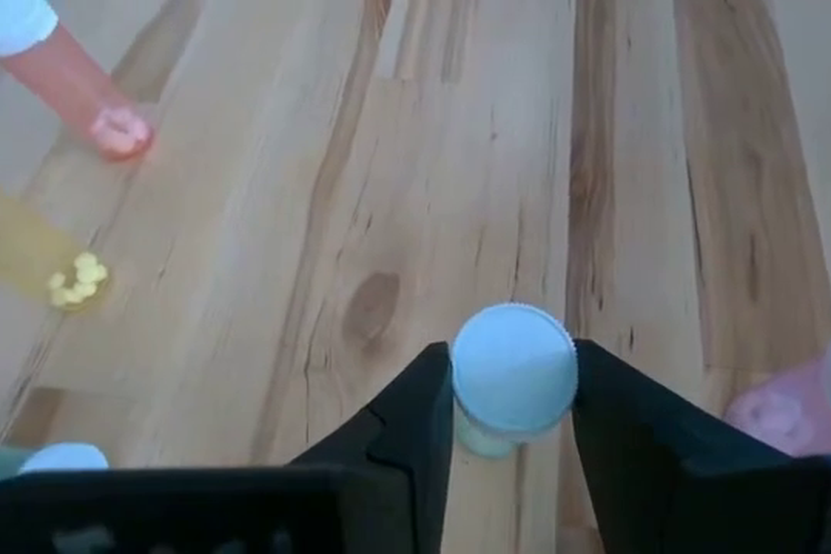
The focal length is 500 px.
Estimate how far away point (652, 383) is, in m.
0.08
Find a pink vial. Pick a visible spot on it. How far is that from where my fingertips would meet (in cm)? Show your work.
Where the fingertips would meet: at (514, 362), depth ≈ 10.9 cm
Pink vial: at (13, 28), depth ≈ 15.5 cm
Forward = object depth - fingertip depth = 15.5 - 10.9 = 4.6 cm
Right of the fingertips ≈ -15.3 cm
Down from the fingertips ≈ -9.6 cm
Total distance = sqrt(forward^2 + right^2 + down^2) = sqrt(4.6^2 + (-15.3)^2 + (-9.6)^2) = 18.6 cm
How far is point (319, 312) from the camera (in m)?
0.17
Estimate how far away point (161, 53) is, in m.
0.24
